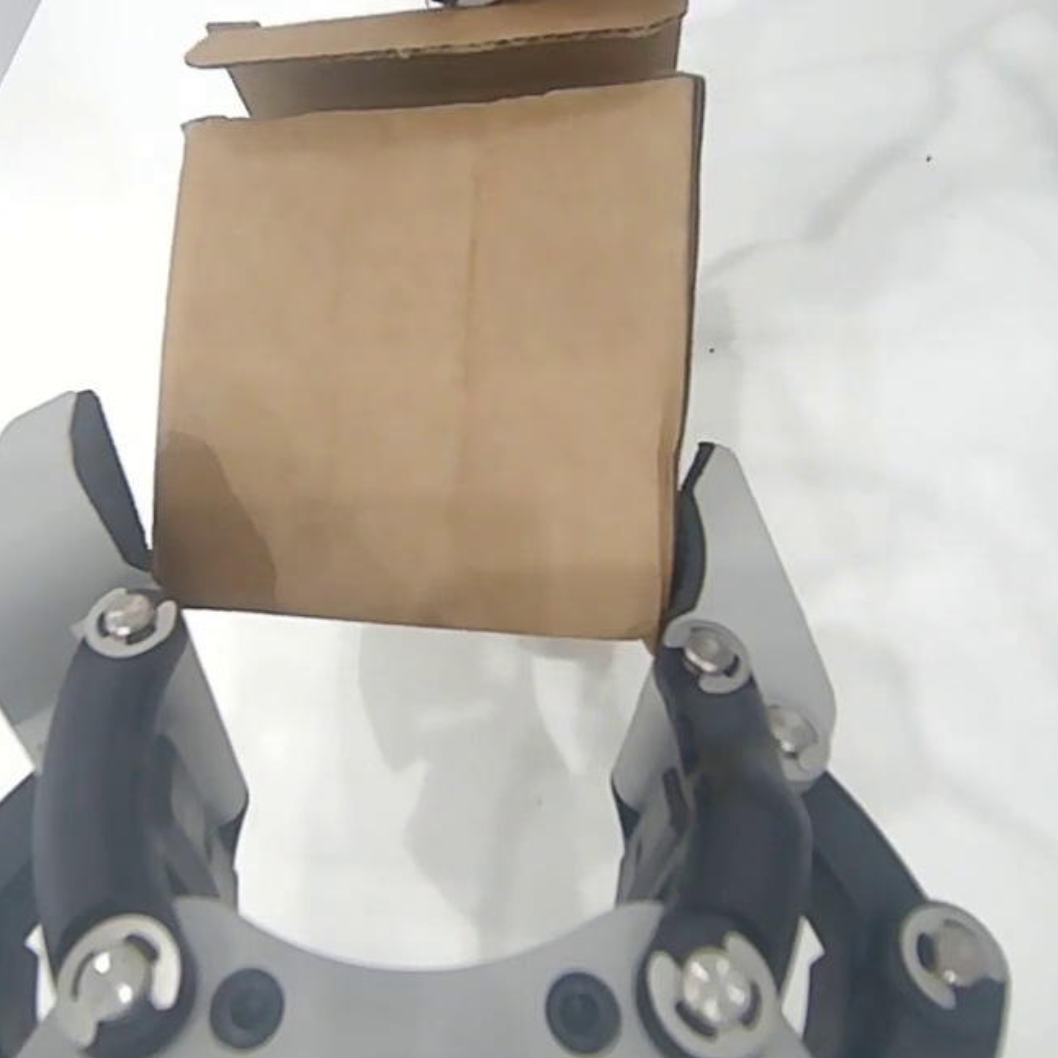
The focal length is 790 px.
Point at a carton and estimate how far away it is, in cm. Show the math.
Pixel: (427, 350)
Opposite edges: (407, 624), (450, 10)
Apparent size = √((450 − 407)² + (624 − 10)²) = 616 px
Actual size ≈ 9.0 cm
Distance = focal length × actual size ÷ apparent size = 790 × 9.0 ÷ 616 = 11.5 cm
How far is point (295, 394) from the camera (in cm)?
12.0
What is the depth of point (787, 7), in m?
0.235
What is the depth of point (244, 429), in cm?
11.9
